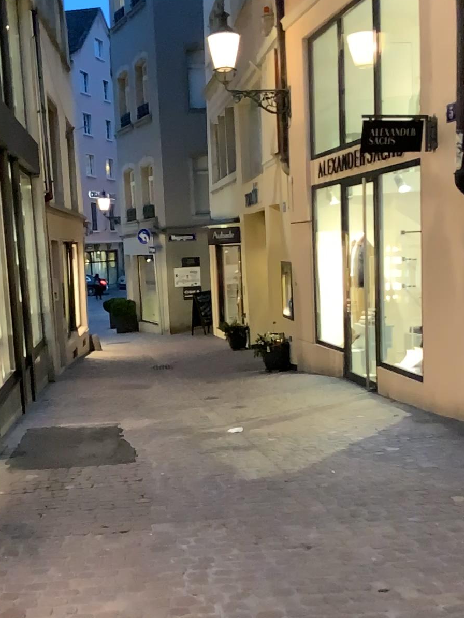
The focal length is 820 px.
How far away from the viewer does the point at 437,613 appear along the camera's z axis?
3.18 m

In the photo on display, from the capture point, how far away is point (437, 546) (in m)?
3.96

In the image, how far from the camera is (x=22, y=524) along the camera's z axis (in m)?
4.49

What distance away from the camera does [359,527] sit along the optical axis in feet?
14.2

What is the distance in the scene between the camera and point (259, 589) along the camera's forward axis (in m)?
3.49

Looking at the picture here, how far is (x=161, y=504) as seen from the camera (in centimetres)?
491

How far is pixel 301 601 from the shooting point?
334cm
